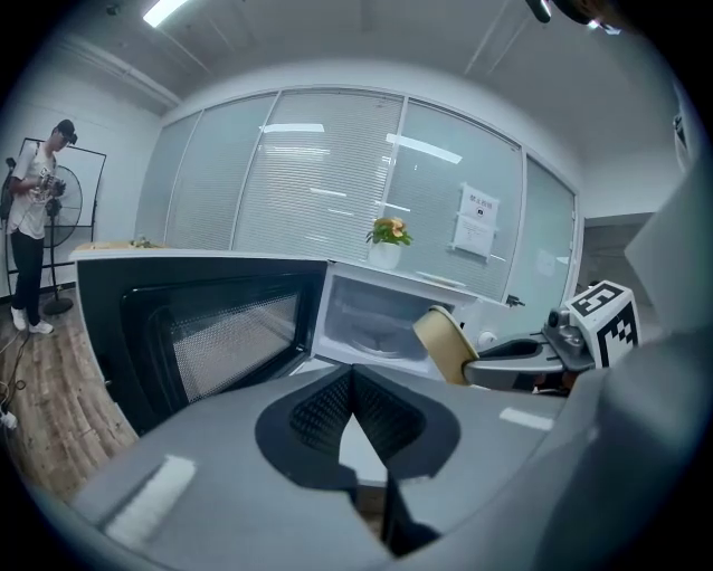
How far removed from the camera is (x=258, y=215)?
1103 millimetres

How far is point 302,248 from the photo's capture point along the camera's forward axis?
1127 millimetres

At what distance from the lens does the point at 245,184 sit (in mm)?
1065

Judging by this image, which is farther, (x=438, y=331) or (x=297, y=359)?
(x=297, y=359)

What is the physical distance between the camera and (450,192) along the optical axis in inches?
39.82

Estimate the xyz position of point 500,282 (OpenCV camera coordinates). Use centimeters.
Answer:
(111.7, -2.3, 108.7)

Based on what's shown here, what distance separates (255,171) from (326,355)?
1443 mm

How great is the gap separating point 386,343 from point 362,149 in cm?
125.6

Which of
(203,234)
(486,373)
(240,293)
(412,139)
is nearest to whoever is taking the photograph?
(486,373)

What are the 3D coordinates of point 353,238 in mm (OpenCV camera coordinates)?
(-18, -314, 1098)

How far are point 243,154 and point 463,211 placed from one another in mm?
1783

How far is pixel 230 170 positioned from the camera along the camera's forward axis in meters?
1.042

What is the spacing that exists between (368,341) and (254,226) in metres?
1.219

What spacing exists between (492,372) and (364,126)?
1.511 m

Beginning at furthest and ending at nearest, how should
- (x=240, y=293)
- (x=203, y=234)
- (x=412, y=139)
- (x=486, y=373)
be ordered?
(x=203, y=234) > (x=412, y=139) > (x=240, y=293) > (x=486, y=373)

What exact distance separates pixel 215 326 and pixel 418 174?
131.9 centimetres

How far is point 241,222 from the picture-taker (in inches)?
43.99

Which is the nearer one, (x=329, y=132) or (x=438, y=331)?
(x=438, y=331)

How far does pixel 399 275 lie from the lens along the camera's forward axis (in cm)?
34.8

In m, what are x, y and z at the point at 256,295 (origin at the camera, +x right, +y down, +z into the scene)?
(-0.127, 0.013, 0.196)

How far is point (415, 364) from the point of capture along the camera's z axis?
394 mm

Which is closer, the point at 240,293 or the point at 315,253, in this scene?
the point at 240,293

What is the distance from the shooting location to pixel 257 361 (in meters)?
0.229
